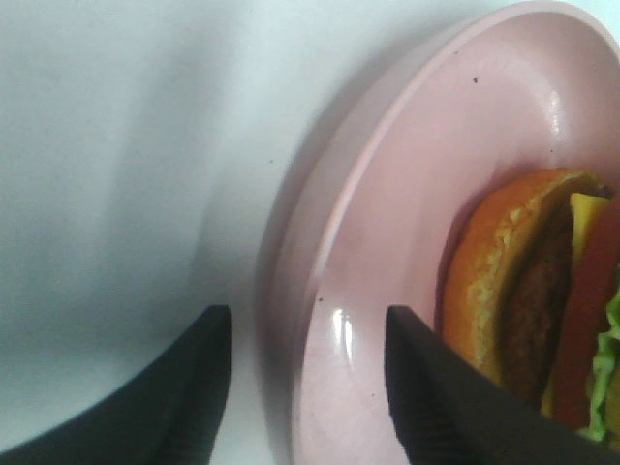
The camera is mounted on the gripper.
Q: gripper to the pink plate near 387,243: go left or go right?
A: right
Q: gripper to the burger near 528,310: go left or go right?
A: right
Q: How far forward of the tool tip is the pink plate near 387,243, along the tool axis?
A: roughly 5.0 centimetres
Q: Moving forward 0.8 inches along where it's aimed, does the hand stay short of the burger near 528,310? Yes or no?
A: yes
